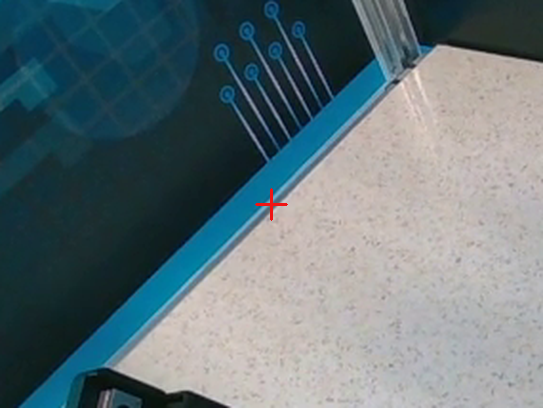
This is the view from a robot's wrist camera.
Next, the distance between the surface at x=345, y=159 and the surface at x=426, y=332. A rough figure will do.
Approximately 252 mm.
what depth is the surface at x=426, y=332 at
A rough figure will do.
Roughly 575 mm from the viewpoint.
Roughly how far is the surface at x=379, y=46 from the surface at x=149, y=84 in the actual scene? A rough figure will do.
It's about 296 mm.
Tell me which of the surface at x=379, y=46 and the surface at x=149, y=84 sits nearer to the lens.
Going with the surface at x=149, y=84.
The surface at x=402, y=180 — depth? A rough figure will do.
Close to 715 mm.
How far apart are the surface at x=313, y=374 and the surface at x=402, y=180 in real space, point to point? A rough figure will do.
It comes to 221 mm.
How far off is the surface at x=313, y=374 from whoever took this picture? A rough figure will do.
I'd estimate 594 mm.
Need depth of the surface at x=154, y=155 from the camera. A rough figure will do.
About 762 mm from the camera.
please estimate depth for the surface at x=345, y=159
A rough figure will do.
776 mm, roughly.
